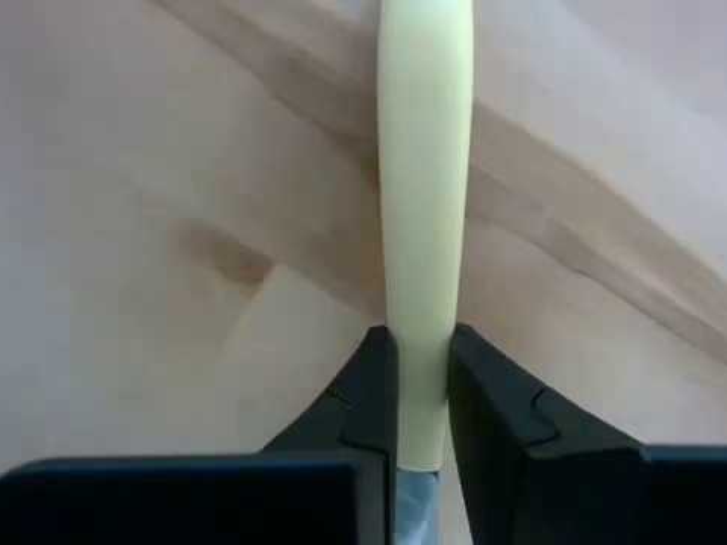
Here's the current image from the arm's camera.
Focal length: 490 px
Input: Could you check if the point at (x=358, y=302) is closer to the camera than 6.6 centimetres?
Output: No.
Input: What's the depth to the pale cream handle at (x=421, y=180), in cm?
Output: That's 9.7 centimetres.
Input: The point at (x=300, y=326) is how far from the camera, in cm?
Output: Around 11.7 centimetres.
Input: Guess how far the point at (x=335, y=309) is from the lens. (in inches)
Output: Its depth is about 4.6 inches.
